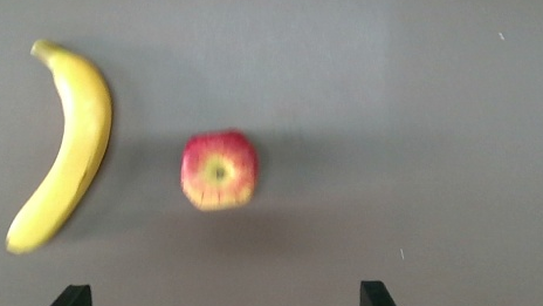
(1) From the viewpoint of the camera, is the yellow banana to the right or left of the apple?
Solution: left
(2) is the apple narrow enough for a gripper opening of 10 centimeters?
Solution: Yep
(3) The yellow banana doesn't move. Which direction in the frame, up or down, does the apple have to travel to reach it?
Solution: up
